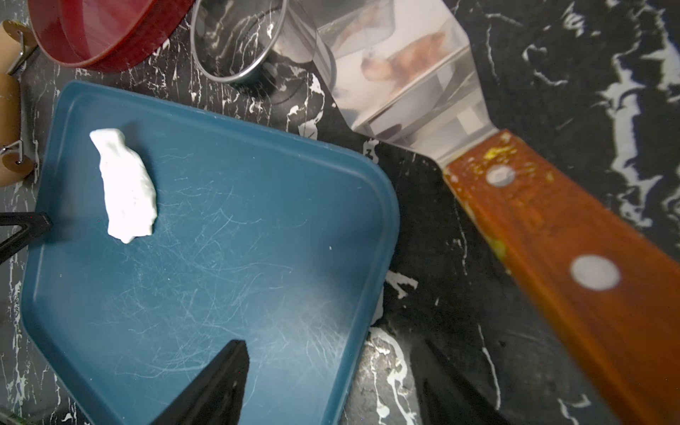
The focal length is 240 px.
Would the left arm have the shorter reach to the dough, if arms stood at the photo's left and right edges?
Yes.

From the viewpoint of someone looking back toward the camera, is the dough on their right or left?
Right.

